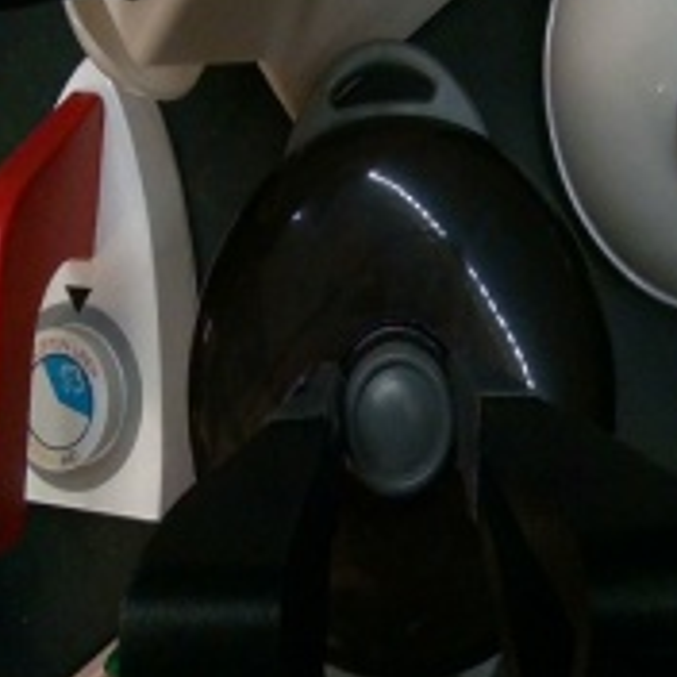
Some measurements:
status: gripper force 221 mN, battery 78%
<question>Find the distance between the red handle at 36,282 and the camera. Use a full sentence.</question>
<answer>As far as I can tell, the red handle at 36,282 is 6.8 inches from the camera.</answer>
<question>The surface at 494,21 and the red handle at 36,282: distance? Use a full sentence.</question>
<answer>Between the surface at 494,21 and the red handle at 36,282, the distance is 6.4 inches.</answer>
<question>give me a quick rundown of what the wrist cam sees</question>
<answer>A dark, glossy rounded object with a grey knob sits in the middle, between two black gripper fingers. To its left is a white and red item with a dial, and a pale round item is partly in view on the right. Everything is on a dark surface in dim light.</answer>
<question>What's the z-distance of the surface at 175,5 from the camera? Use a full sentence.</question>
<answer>The surface at 175,5 appears at a camera distance of 4.5 inches.</answer>
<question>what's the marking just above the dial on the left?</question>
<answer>It's a small black triangle pointing down at the dial.</answer>
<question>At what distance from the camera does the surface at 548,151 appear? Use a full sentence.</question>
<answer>The distance from the camera to the surface at 548,151 is 8.3 inches.</answer>
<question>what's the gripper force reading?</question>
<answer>221 mN</answer>
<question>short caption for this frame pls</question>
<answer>Gripper over a dark knobbed lid</answer>
